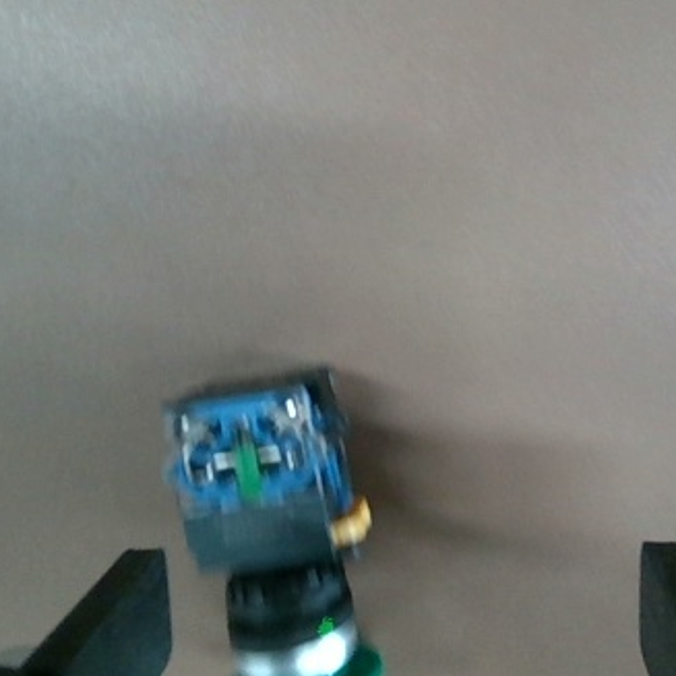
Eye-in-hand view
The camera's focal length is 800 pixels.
1. Determine whether the gripper is lined up with the green button seen at [267, 534] to a tolerance of 20 mm. Return a boolean.
False
2. What is the depth gap between the gripper fingertips and the green button seen at [267, 534], along the approach direction only, in millimeters? A rough figure will do.
15
